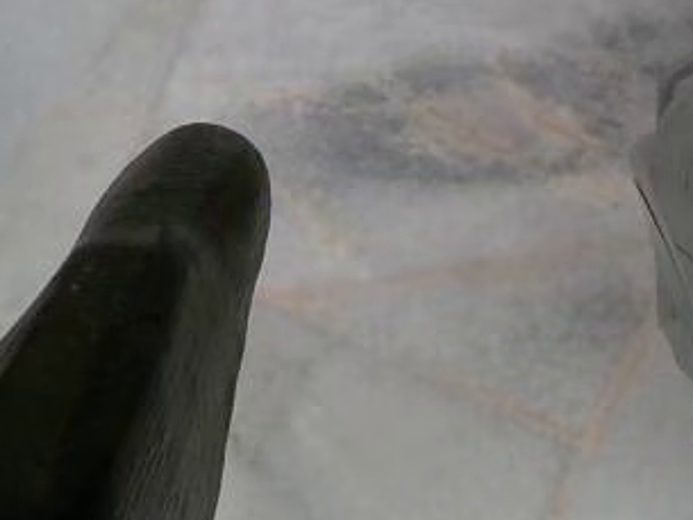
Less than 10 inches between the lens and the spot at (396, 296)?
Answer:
nope
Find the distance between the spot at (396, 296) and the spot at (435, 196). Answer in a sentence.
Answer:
The spot at (435, 196) lies at a distance from the spot at (396, 296) of about 2.4 inches.
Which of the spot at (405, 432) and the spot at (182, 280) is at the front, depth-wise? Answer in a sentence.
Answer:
Of the spot at (405, 432) and the spot at (182, 280), the shallower in depth is the spot at (182, 280).
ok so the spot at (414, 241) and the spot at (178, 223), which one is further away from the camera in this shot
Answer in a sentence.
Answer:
Seen from the camera, of the spot at (414, 241) and the spot at (178, 223) the further one is the spot at (414, 241).
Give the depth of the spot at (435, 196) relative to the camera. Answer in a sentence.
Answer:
The spot at (435, 196) lies at roughly 20.4 inches from the camera.
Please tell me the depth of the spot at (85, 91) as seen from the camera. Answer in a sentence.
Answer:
The photo places the spot at (85, 91) at a depth of 22.9 inches.
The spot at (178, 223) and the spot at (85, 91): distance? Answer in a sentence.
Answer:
The estimated distance from the spot at (85, 91) to the spot at (178, 223) is 20.9 inches.
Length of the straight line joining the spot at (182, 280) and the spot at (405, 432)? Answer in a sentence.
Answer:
distance from the spot at (182, 280) to the spot at (405, 432) is roughly 18.4 inches
